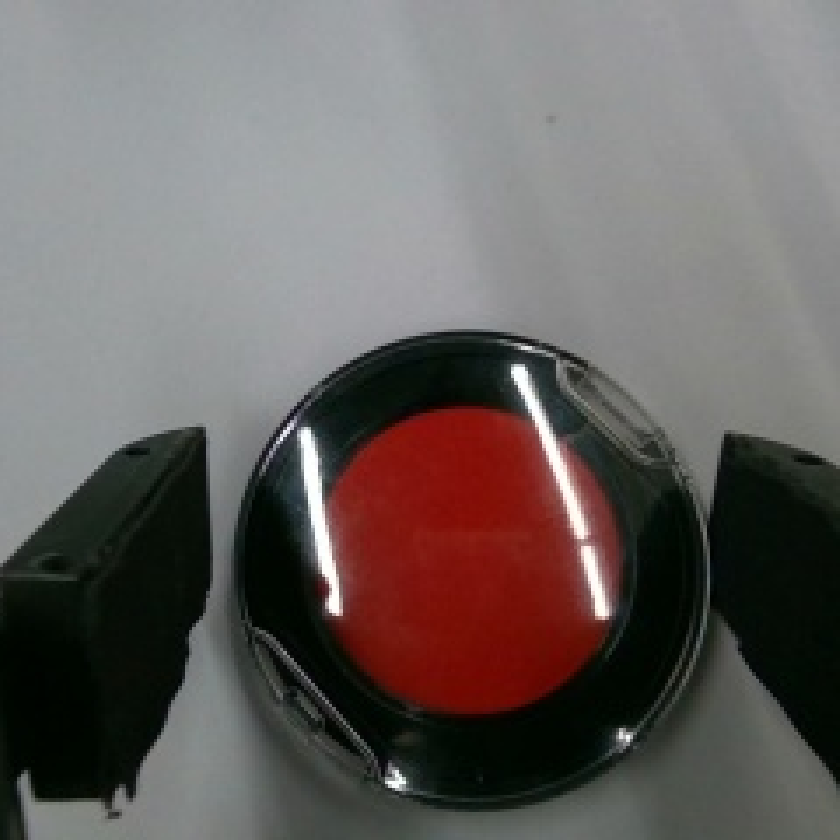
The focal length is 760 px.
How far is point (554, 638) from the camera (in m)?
0.097
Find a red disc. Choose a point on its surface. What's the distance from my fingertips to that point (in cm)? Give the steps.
Where the fingertips would meet: pixel (444, 464), depth ≈ 11.2 cm
Red disc: pixel (474, 572), depth ≈ 10.0 cm
Forward = object depth - fingertip depth = 10.0 - 11.2 = -1.2 cm
Right of the fingertips ≈ 0.3 cm
Down from the fingertips ≈ 1.3 cm
Distance = √(forward² + right² + down²) = √((-1.2)² + 0.3² + 1.3²) = 1.8 cm
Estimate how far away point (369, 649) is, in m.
0.098
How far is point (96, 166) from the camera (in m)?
0.129
